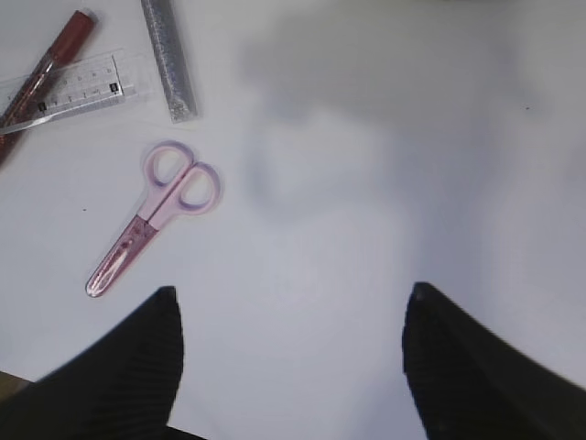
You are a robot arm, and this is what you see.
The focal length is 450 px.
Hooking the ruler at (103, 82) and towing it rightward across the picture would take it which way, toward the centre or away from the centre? toward the centre
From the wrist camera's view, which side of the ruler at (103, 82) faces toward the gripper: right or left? right
